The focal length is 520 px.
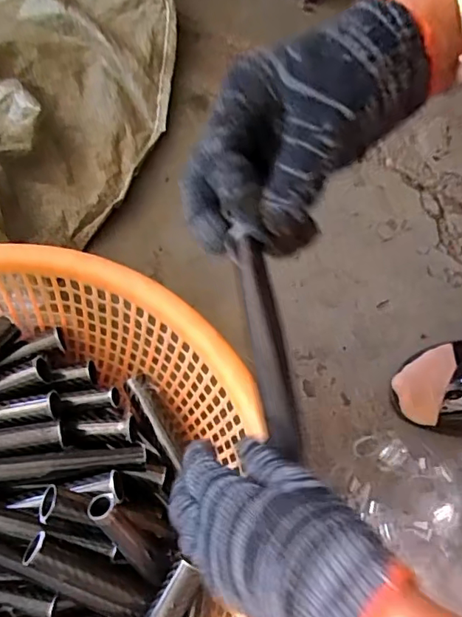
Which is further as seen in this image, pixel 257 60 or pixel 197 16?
pixel 197 16

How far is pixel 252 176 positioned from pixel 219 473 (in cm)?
15.3

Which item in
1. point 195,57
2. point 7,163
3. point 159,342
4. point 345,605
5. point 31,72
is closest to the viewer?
point 345,605

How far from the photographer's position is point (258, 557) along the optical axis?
237mm

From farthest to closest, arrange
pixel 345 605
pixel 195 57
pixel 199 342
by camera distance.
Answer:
pixel 195 57
pixel 199 342
pixel 345 605

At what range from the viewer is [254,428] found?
1.225 feet

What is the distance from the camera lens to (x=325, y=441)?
0.491m

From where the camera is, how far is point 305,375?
51.8 centimetres

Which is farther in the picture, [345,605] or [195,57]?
[195,57]

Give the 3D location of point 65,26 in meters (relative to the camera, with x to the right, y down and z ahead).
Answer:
(-0.190, -0.307, 0.631)

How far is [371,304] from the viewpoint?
558mm

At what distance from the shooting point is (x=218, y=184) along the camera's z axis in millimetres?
280

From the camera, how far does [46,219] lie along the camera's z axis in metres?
0.528

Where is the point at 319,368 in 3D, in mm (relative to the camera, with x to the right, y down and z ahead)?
(85, 62, 520)

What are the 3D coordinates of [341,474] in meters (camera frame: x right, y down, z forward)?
(0.100, 0.154, 0.475)

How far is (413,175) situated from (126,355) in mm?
373

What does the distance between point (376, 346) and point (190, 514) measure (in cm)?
31.0

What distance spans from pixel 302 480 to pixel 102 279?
0.720 feet

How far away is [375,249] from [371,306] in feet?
0.208

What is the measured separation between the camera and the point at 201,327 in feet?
1.258

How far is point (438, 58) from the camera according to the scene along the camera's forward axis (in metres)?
0.297

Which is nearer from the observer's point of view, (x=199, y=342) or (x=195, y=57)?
(x=199, y=342)

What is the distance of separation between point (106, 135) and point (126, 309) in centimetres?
24.1
